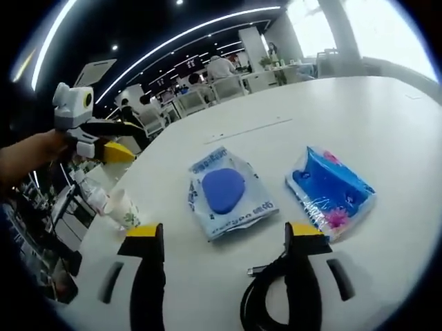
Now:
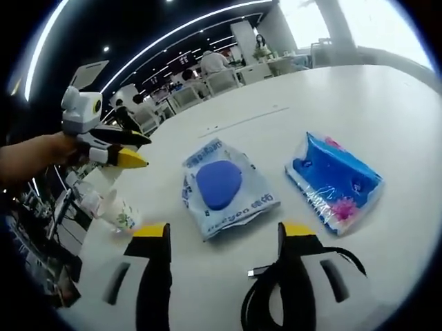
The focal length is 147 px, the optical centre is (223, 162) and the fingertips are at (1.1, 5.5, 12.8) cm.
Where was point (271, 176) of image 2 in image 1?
[272, 186]
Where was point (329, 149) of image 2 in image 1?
[326, 164]
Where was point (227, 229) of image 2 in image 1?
[231, 231]
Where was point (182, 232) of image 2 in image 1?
[187, 232]
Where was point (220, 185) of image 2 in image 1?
[224, 191]
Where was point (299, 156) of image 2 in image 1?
[298, 168]
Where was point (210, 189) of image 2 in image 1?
[215, 195]
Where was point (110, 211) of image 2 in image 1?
[118, 209]
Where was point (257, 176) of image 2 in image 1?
[259, 185]
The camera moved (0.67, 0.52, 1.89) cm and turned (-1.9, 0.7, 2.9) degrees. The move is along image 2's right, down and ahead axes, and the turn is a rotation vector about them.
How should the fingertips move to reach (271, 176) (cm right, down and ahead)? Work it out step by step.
In image 1: (272, 186)
Lens distortion: small
Corrected for the turn = (272, 186) rotated by (1.9, -0.7, -2.9) degrees = (271, 178)
Parallax in y = 178 − 176 = 2 px, too small to triangulate
Depth by eye ≈ 21.7 cm
Right of the camera ≈ 7.3 cm
Down from the camera ≈ 2.2 cm
From the fingertips = (right, down, depth) − fingertips = (7.3, 2.2, 21.7) − (1.1, 5.5, 12.8) = (6.2, -3.3, 8.9) cm
Would closing now pinch that exact spot? no
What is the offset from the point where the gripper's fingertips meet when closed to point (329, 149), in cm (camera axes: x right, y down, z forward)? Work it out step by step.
In image 1: (326, 164)
Lens distortion: too large to triangulate
Depth by eye ≈ 15.2 cm
Right of the camera ≈ 13.5 cm
Down from the camera ≈ -1.6 cm
From the fingertips = (right, down, depth) − fingertips = (13.5, -1.6, 15.2) − (1.1, 5.5, 12.8) = (12.4, -7.1, 2.4) cm
Would closing now pinch that exact spot? no
